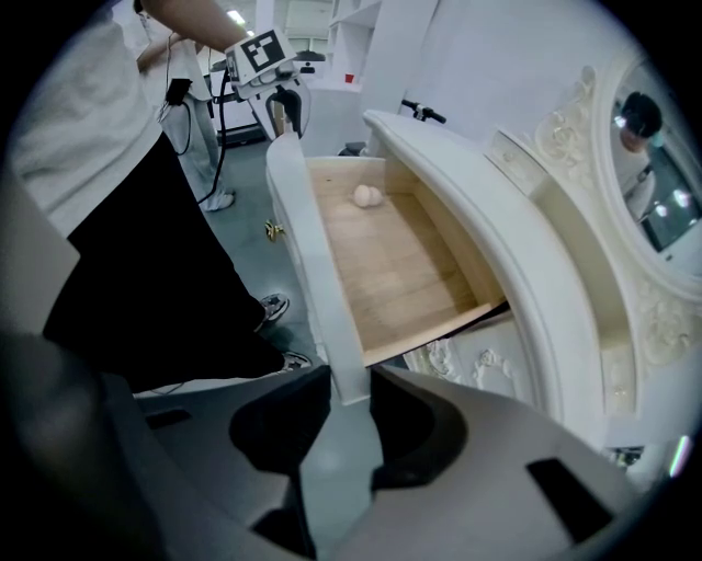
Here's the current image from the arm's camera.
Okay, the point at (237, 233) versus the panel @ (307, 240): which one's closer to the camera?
the panel @ (307, 240)
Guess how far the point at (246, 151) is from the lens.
approx. 128 centimetres
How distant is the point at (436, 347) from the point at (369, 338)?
approx. 15 centimetres
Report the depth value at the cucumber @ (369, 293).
not visible
